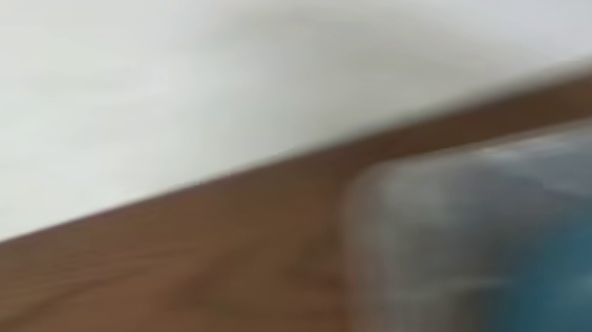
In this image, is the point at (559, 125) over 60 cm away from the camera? no
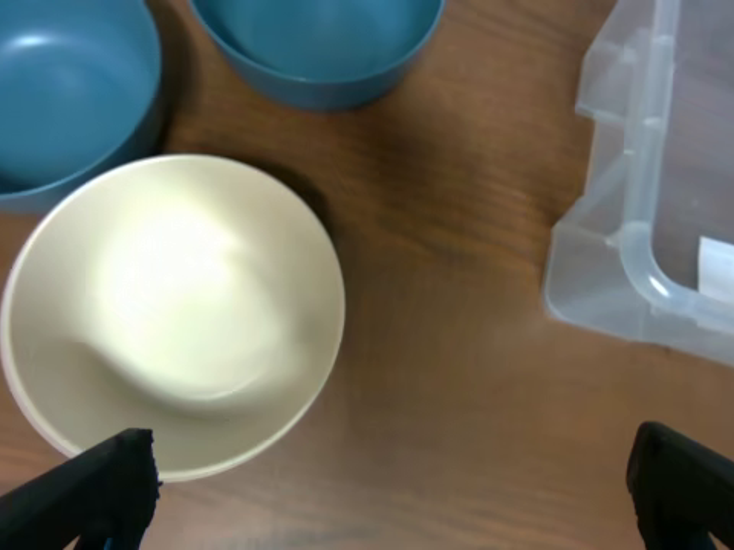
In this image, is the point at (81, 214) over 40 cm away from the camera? no
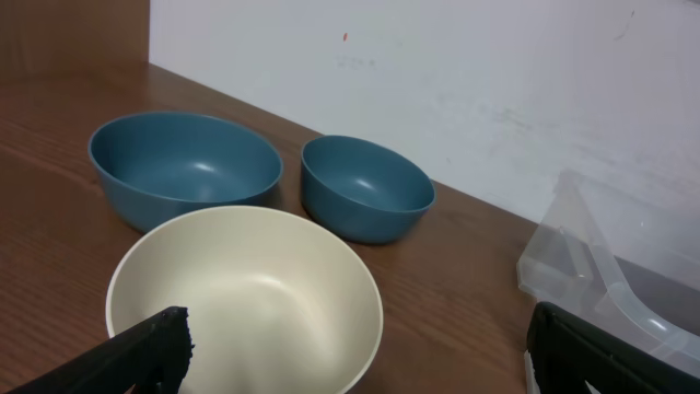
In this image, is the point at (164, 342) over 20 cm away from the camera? no
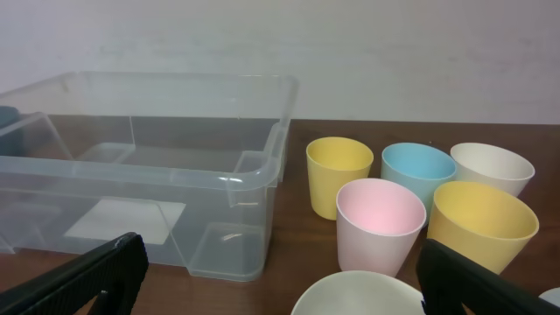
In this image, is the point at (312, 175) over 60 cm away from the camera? no
